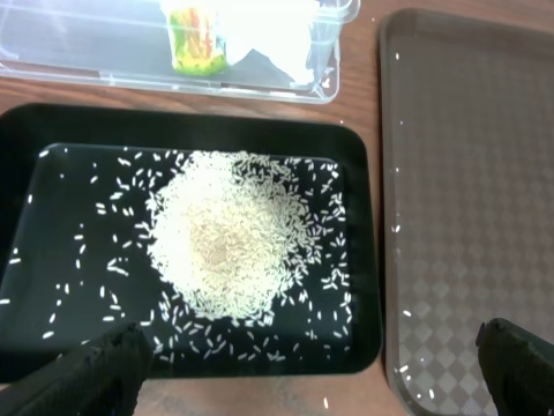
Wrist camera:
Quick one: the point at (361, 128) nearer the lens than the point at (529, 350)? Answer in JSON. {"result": false}
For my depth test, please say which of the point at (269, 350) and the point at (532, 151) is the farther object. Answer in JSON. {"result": "point at (532, 151)"}
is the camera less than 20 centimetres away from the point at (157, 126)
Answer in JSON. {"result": false}
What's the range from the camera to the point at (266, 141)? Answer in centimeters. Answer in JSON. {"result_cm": 31.6}
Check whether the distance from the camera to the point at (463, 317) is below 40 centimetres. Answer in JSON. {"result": true}
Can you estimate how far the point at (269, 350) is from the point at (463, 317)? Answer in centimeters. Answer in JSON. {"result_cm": 15.6}
